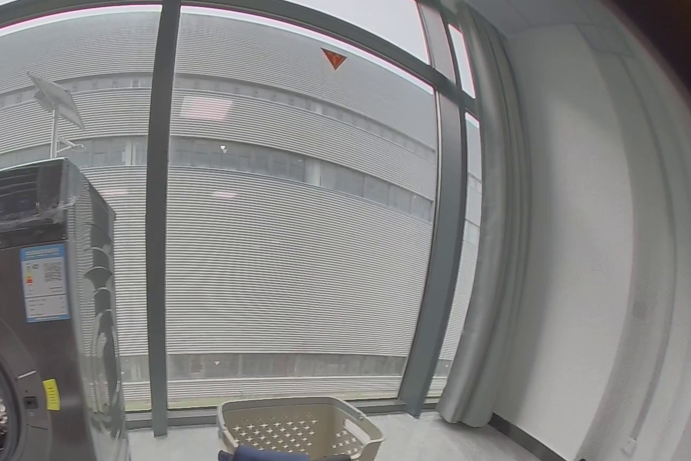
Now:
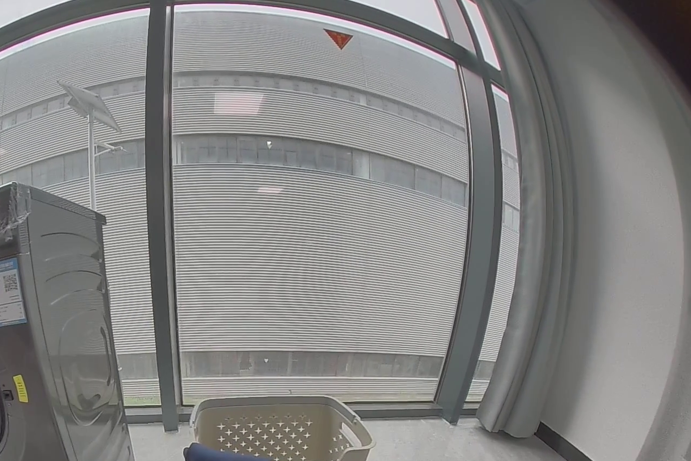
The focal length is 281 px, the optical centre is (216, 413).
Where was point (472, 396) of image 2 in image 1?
[432, 392]
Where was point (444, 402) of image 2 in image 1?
[407, 398]
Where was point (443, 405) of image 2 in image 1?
[407, 401]
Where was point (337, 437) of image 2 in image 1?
[341, 433]
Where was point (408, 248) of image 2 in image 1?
[379, 260]
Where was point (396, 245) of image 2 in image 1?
[369, 257]
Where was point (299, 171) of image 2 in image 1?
[288, 184]
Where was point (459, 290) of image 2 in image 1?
[421, 298]
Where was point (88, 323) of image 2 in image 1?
[106, 324]
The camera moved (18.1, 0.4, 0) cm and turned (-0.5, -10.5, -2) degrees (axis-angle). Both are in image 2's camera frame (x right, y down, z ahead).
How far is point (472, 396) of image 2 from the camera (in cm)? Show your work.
In image 1: (432, 392)
Lens distortion: too large to triangulate
Depth by eye ≈ 137.8 cm
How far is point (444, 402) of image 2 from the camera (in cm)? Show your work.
In image 1: (407, 398)
Lens distortion: too large to triangulate
Depth by eye ≈ 131.2 cm
